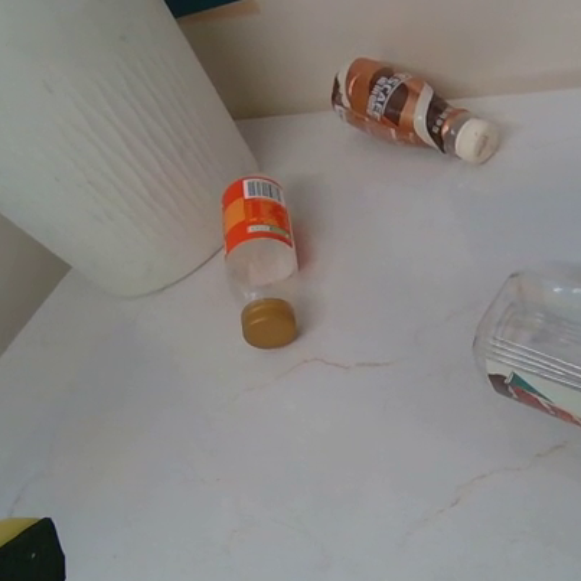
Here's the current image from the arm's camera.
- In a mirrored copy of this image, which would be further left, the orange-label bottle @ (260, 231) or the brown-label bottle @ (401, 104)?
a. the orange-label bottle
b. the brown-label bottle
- b
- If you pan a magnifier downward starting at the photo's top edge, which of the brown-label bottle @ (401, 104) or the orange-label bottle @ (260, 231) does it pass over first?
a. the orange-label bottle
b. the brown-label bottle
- b
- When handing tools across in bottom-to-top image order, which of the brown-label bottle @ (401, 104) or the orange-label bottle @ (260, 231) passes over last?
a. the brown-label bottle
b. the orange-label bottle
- a
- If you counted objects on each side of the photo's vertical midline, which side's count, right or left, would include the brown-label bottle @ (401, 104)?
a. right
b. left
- a
